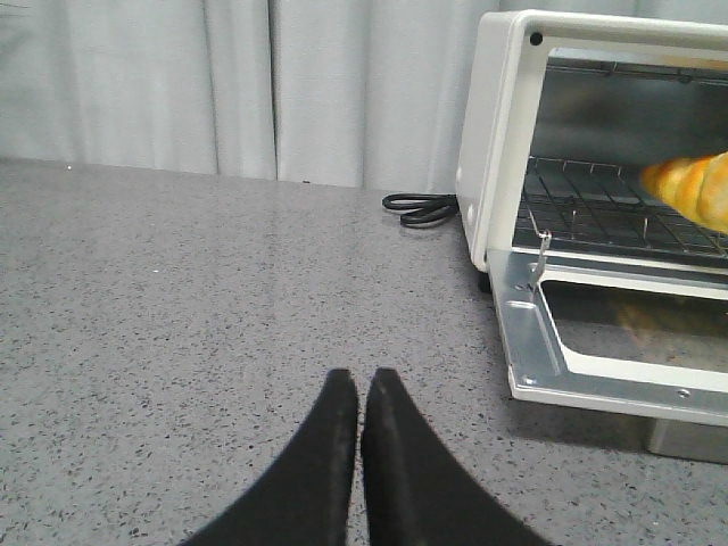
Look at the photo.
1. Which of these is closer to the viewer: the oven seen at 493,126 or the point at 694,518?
The point at 694,518.
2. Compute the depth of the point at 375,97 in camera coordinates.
25.4 inches.
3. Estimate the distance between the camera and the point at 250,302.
15.8 inches.
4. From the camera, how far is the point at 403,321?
15.4 inches.
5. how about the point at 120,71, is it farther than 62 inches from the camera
No.
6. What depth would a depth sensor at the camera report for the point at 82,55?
25.1 inches.
